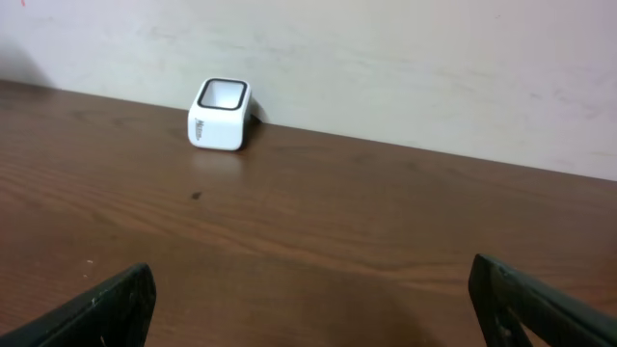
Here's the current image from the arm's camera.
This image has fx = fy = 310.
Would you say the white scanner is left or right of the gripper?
left
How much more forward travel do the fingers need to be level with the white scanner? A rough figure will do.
approximately 397 millimeters
